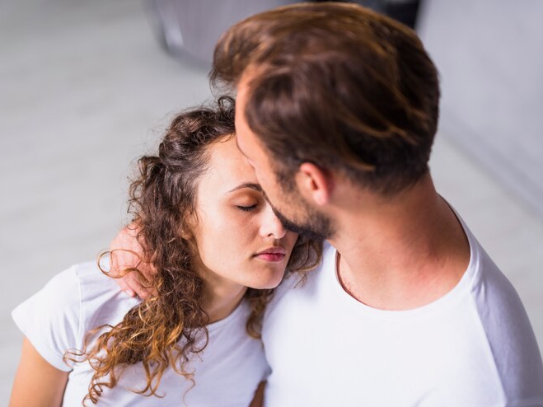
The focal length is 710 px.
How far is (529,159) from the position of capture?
9.09 ft

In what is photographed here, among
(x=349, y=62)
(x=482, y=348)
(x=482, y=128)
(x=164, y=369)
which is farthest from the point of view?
(x=482, y=128)

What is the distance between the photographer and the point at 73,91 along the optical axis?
344cm

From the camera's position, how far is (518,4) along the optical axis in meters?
2.62

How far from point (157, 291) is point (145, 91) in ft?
7.15

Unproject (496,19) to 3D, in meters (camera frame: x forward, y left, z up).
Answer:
(2.73, -0.87, 0.71)

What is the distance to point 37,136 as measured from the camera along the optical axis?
3.18 metres

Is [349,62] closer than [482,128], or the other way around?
[349,62]

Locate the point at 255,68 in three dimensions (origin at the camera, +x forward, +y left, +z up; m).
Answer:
(1.04, 0.02, 0.20)

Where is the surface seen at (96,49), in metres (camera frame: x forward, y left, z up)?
(3.73, 0.92, 0.81)

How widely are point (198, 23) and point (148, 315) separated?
2181 mm

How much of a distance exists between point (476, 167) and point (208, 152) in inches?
77.4

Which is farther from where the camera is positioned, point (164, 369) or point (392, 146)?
point (164, 369)

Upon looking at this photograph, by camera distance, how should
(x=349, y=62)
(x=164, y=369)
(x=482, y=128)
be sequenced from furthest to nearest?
(x=482, y=128) > (x=164, y=369) > (x=349, y=62)

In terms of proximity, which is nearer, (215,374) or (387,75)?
(387,75)

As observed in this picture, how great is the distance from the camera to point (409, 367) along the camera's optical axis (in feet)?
4.03

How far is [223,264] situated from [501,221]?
177cm

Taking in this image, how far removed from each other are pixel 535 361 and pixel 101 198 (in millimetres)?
2038

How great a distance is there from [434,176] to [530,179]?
38cm

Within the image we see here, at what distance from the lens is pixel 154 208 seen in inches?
55.5

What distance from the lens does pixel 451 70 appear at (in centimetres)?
303

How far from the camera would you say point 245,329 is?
156cm

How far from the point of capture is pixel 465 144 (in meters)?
3.09
